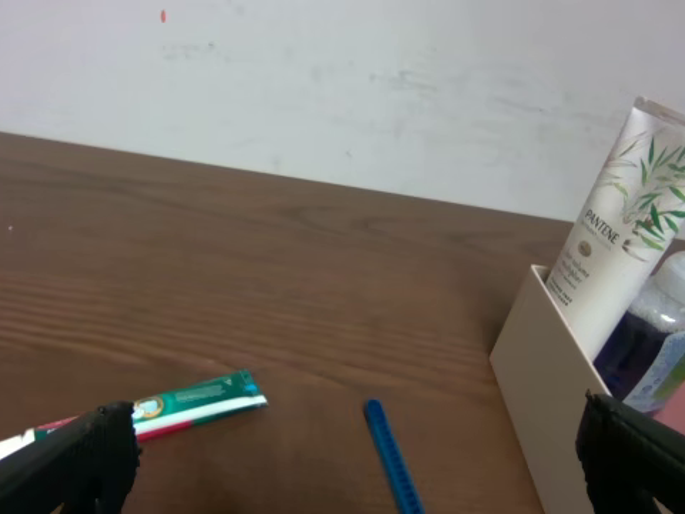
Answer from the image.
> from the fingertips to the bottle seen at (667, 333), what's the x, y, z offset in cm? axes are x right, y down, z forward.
(19.4, 1.2, 18.5)
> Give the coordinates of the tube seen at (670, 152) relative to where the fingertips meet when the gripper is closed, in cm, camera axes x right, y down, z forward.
(16.5, -8.8, 14.0)
